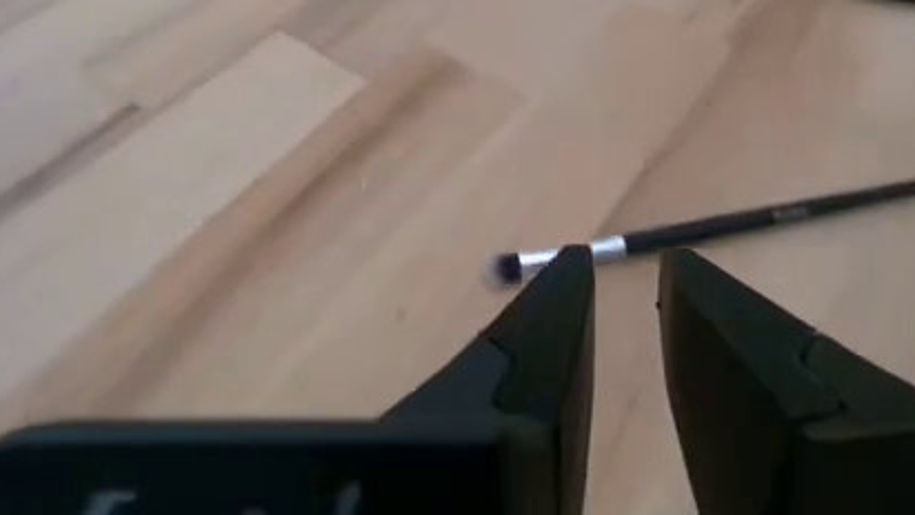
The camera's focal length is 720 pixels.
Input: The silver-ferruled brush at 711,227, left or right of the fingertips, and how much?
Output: right 0.033 meters
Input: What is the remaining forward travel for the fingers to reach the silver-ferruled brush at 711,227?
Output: 0.095 meters
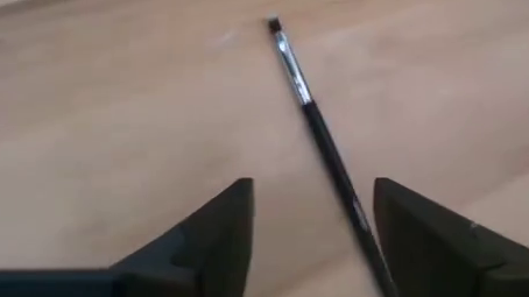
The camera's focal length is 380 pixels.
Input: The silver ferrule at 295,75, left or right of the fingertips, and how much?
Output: left 0.005 meters
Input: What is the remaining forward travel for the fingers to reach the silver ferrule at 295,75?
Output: 0.060 meters
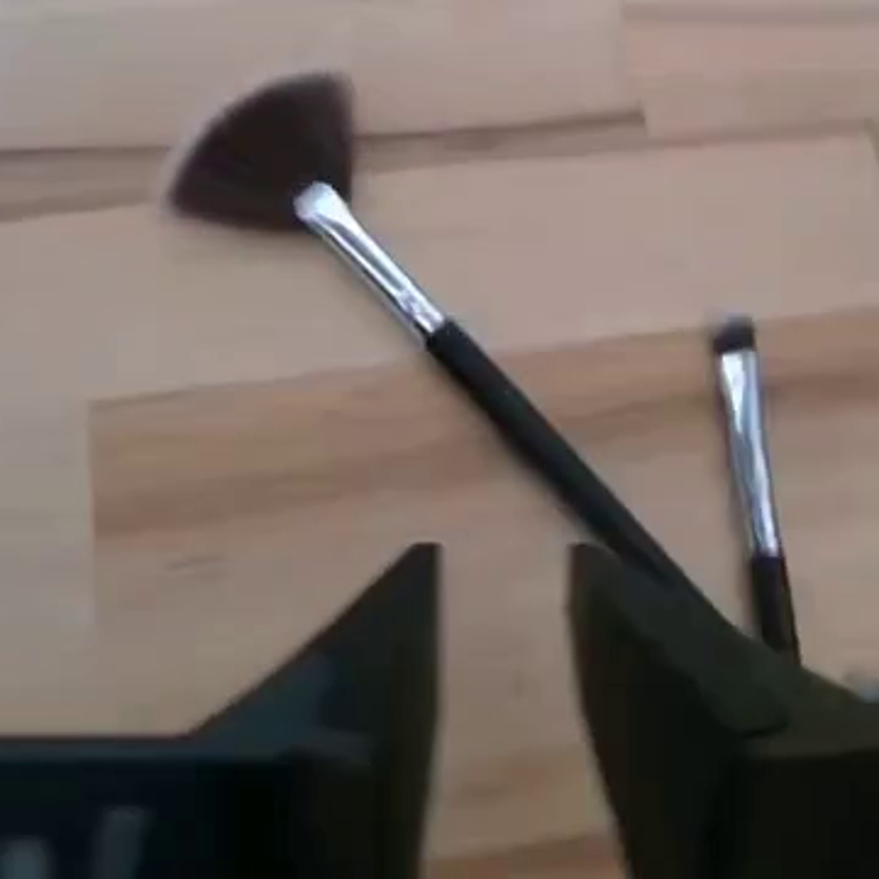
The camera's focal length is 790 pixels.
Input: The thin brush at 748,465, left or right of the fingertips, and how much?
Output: right 0.052 meters
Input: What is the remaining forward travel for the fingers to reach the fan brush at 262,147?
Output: 0.084 meters
